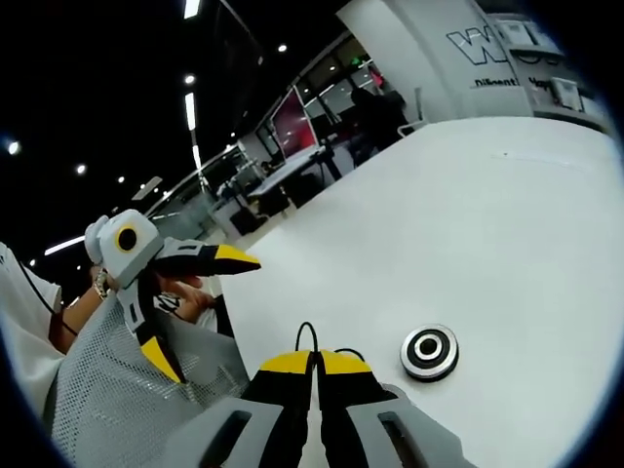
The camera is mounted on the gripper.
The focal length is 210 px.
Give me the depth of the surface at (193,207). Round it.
14 feet
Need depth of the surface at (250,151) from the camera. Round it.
15 feet
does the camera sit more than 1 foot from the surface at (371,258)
No
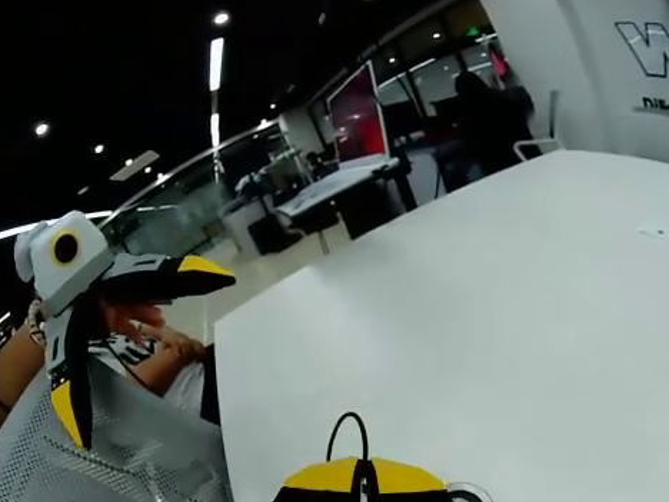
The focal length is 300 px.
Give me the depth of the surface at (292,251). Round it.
11 feet
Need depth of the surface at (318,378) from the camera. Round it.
1 foot
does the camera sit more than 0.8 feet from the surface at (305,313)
Yes
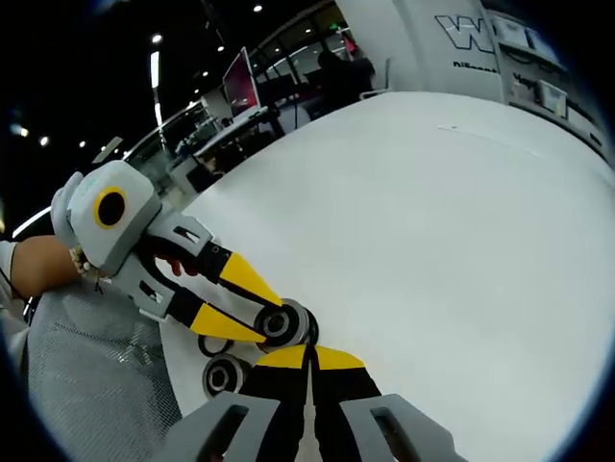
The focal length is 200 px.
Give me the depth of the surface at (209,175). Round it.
10 feet
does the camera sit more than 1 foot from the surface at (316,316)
No
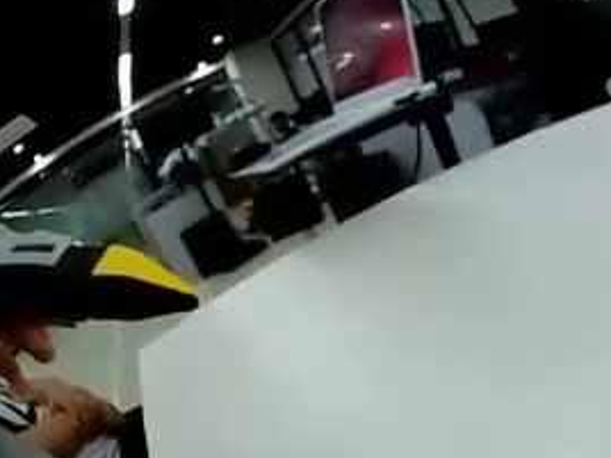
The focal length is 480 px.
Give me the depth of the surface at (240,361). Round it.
1 foot
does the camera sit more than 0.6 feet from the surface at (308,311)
Yes
